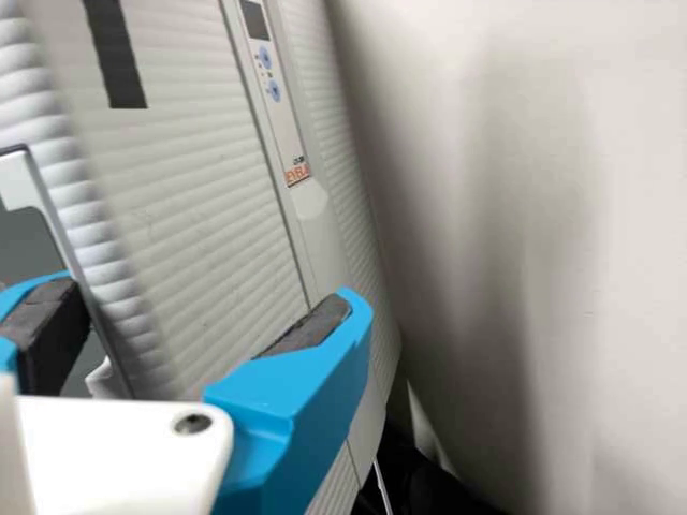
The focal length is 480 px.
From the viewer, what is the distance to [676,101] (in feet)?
0.73
